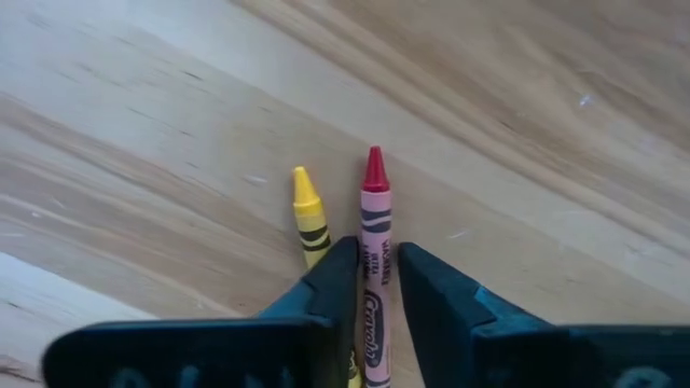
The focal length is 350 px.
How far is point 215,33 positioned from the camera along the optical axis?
83 mm

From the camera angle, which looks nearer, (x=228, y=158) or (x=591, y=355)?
(x=591, y=355)

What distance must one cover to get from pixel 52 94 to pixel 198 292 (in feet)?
0.213

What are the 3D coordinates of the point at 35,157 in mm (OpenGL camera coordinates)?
(-84, 10, -93)

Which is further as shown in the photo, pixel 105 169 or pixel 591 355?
pixel 105 169

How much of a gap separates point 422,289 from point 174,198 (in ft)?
0.230

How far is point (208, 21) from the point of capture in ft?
0.268

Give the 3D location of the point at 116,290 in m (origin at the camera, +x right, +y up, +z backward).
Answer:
(-0.071, -0.029, -0.105)

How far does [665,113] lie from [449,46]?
5.8 cm

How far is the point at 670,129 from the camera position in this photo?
8.9 cm

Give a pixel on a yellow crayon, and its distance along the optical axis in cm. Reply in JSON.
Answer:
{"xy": [309, 216], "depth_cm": 9.1}

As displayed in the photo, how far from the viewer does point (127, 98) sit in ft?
0.287

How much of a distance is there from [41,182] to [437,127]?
10.8 centimetres

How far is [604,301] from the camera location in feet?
0.344

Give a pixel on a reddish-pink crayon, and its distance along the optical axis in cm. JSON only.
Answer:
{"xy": [375, 205], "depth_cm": 9.0}

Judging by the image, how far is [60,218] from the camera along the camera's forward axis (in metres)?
0.098

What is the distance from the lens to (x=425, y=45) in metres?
0.083

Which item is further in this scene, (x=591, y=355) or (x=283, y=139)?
(x=283, y=139)

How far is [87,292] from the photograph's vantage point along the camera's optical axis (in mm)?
106
